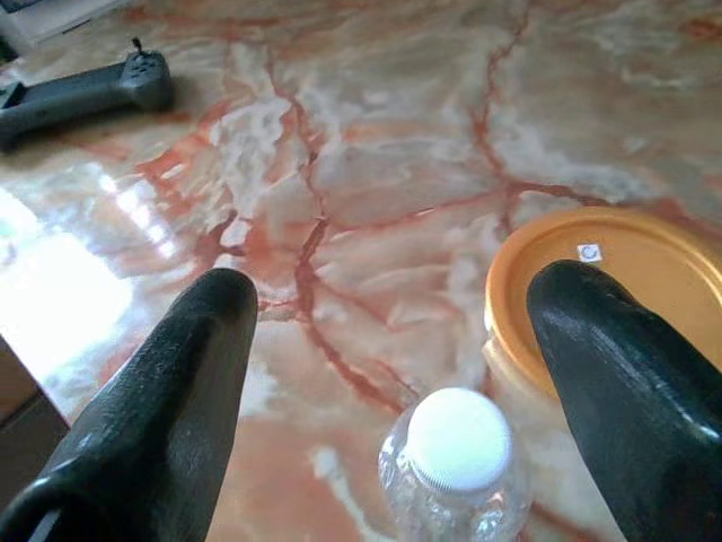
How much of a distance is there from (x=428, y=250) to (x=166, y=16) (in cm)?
56.3

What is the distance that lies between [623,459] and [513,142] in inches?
14.43

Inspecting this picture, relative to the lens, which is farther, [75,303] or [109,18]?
[109,18]

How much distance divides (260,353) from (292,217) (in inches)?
4.81

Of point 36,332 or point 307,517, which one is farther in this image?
point 36,332

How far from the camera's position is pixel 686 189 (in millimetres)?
344

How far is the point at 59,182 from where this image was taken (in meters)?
0.44

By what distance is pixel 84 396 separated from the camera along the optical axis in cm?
30.0

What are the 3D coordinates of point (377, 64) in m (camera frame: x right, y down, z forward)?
(0.011, -0.220, 0.496)

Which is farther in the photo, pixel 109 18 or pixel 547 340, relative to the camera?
pixel 109 18

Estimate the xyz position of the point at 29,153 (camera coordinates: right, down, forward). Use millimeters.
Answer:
(-354, -120, 475)

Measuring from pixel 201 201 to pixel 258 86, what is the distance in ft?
0.57

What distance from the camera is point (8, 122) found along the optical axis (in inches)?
18.16

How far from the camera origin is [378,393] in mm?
280

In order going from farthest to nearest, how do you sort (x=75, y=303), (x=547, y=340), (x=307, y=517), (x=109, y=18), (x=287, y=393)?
(x=109, y=18)
(x=75, y=303)
(x=287, y=393)
(x=307, y=517)
(x=547, y=340)

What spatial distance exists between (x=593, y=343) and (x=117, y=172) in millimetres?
469

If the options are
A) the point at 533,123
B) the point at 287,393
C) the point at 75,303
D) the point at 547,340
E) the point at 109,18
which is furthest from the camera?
the point at 109,18

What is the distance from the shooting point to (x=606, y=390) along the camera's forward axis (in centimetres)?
7.2

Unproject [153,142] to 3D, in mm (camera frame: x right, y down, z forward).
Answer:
(-216, -126, 460)

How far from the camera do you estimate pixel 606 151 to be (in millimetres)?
378

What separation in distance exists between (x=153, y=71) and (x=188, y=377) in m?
0.50

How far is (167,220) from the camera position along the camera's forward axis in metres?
0.39

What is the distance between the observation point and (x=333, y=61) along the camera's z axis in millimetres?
512
